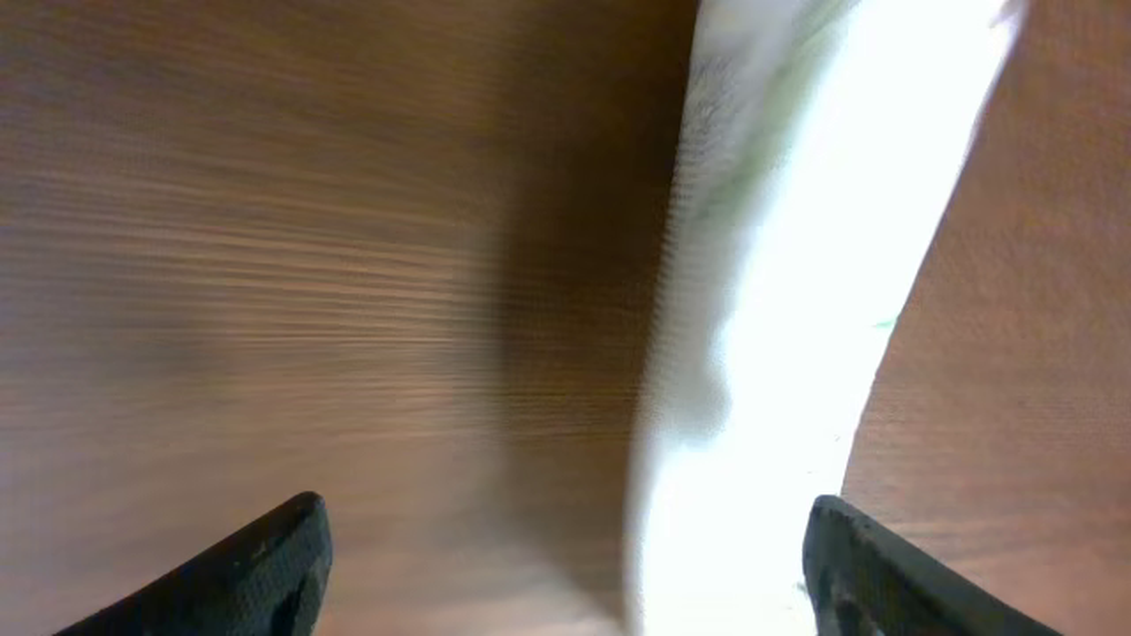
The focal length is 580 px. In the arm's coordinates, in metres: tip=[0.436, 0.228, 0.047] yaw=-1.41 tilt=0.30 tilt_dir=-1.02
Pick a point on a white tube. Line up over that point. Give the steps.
White tube: pixel (838, 90)
Where the gripper would land: (504, 398)
Error right in the image ~ 0.078 m
Error up in the image ~ 0.071 m
Image right, in the arm's axes = (cos(yaw), sin(yaw)) = (cos(-1.41), sin(-1.41)) = (0.160, -0.987)
Image up, in the arm's axes = (-sin(yaw), cos(yaw)) = (0.987, 0.160)
Move = error right * image right + error up * image up = 0.078 * (0.160, -0.987) + 0.071 * (0.987, 0.160) = (0.083, -0.066) m
Target = tip + move = (0.436, 0.228) + (0.083, -0.066) = (0.519, 0.162) m
Length of the move = sqrt(0.083**2 + (-0.066)**2) = 0.106 m
Lined up before moving (within 0.02 m)? 0.106 >= 0.02, so no
